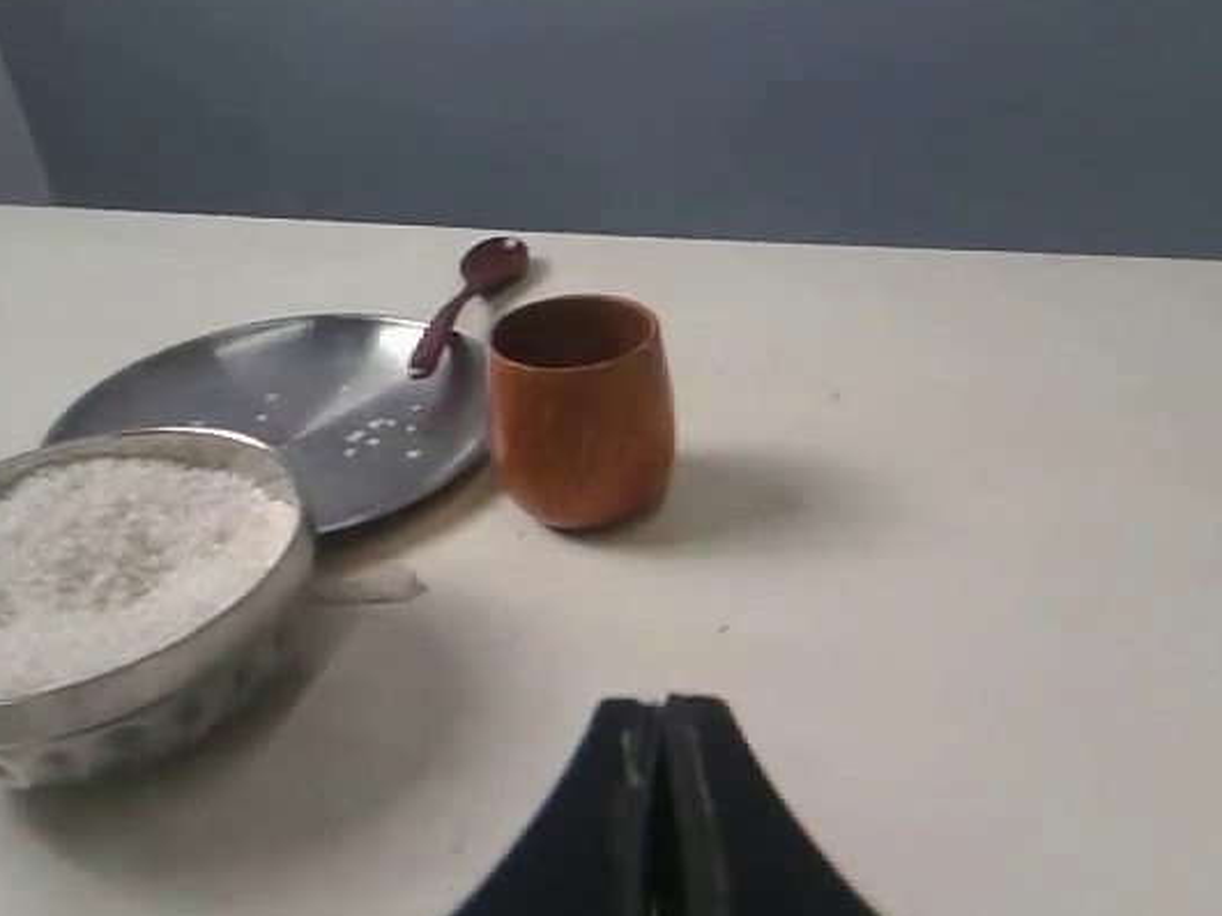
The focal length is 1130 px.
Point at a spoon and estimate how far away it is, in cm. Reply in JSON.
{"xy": [498, 263], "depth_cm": 65.8}
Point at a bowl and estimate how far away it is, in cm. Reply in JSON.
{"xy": [118, 719], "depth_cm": 30.9}
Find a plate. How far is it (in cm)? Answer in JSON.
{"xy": [318, 385], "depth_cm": 55.3}
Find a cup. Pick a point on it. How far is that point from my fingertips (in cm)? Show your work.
Where the fingertips would meet: pixel (666, 777), depth: about 12.0 cm
Cup: pixel (578, 373), depth: about 40.0 cm
Forward = object depth - fingertip depth = 40.0 - 12.0 = 28.0 cm
Right of the fingertips: about -3.2 cm
Down from the fingertips: about -6.8 cm
Straight-line distance = sqrt(forward^2 + right^2 + down^2) = sqrt(28.0^2 + (-3.2)^2 + (-6.8)^2) = 29.0 cm
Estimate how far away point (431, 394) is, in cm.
53.9
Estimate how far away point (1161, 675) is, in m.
0.370
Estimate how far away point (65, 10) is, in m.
1.042
